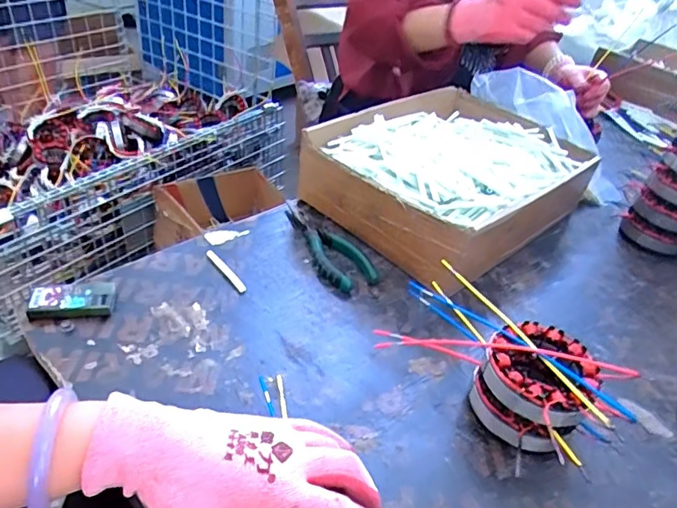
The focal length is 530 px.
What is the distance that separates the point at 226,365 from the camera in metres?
0.442

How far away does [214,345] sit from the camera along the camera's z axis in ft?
1.505

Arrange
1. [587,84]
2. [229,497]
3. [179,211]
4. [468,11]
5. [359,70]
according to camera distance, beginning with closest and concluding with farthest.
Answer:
[229,497]
[468,11]
[587,84]
[359,70]
[179,211]

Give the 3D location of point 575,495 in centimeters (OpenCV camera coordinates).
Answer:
(17.6, 17.9, 39.2)

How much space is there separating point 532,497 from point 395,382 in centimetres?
13.3

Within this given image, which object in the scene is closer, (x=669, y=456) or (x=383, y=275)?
(x=669, y=456)

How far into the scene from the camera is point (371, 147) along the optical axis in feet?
1.960

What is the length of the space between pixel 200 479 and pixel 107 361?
0.626 ft

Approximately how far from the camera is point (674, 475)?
0.420 m

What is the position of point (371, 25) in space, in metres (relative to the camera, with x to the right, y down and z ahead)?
(0.050, -0.353, 0.817)

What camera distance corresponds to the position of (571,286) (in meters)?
0.600

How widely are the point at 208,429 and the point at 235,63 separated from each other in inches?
54.06

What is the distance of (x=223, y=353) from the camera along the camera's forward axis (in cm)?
45.2

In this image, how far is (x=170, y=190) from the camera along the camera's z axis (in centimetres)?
115.7

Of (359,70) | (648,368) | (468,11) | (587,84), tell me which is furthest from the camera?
(359,70)

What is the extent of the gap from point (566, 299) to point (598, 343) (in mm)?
64

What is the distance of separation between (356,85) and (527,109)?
402 millimetres

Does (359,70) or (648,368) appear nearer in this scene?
(648,368)

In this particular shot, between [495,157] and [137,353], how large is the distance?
0.450m

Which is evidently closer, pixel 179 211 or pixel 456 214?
pixel 456 214

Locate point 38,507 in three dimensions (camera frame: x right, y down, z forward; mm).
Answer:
(-160, 135, 282)

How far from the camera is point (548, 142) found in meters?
0.709

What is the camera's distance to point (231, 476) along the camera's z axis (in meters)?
0.285
